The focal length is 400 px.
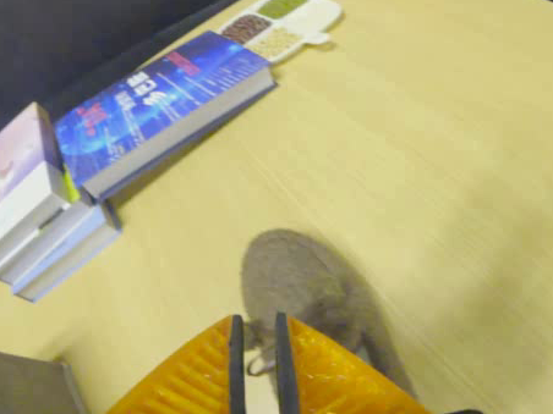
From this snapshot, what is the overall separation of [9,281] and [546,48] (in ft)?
2.451

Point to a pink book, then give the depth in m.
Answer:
(12, 176), 0.431 m

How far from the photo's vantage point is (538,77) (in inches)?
14.43

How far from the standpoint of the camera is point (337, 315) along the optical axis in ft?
0.865

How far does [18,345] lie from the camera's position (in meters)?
0.412

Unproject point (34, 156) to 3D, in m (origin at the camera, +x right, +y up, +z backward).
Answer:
(-0.303, 0.067, -0.436)

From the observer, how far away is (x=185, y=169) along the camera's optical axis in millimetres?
466

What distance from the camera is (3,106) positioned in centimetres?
67.7

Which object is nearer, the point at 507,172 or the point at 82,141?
the point at 507,172

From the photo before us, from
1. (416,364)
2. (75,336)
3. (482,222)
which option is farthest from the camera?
(75,336)

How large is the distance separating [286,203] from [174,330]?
0.181m

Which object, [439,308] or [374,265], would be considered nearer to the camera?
[439,308]

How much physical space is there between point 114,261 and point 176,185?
127 mm

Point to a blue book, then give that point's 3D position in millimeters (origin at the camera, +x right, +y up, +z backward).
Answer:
(164, 104), at (-140, 146, -471)

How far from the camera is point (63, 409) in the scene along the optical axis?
311 mm

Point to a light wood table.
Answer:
(505, 148)

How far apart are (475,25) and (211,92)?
0.368 metres

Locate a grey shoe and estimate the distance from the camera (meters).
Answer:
[305,290], 0.274 meters

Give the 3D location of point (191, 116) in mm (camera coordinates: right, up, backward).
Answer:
(-99, 121, -450)

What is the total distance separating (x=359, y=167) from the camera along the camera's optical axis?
1.277 ft

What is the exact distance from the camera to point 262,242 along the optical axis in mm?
319
